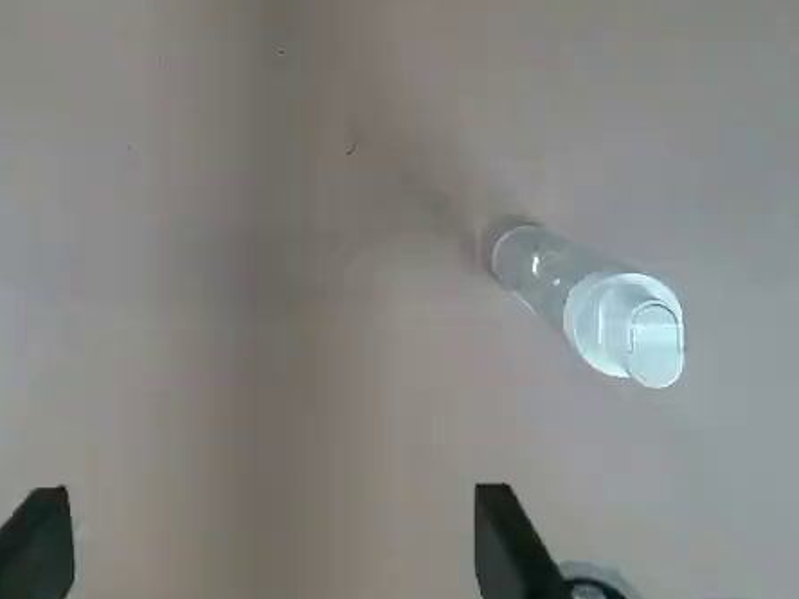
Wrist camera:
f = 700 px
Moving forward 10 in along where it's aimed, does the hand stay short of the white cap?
Nope
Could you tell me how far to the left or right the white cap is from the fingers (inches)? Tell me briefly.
6.7 in to the right to line up with the white cap.
